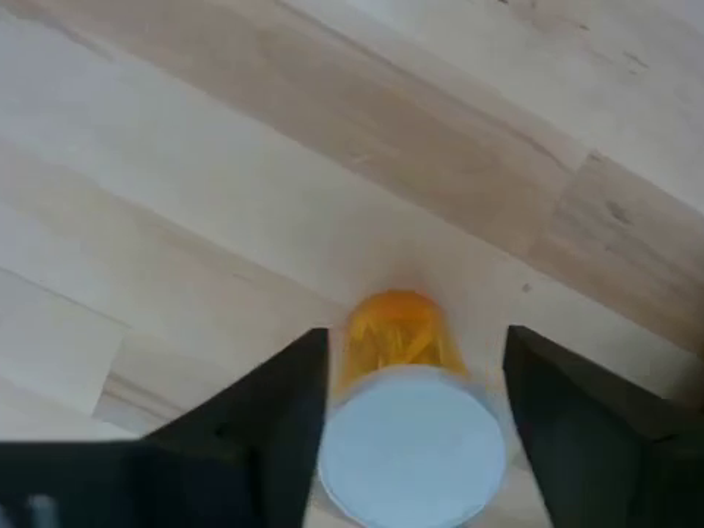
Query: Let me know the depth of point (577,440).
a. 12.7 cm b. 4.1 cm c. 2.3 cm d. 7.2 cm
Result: d
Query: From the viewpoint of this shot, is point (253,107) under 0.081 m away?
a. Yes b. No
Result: b
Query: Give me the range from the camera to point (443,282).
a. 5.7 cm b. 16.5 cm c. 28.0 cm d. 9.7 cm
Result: b
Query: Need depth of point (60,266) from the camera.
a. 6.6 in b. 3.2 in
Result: a
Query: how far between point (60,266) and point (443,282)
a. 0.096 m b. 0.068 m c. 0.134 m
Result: c
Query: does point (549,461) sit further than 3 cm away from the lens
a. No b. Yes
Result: b
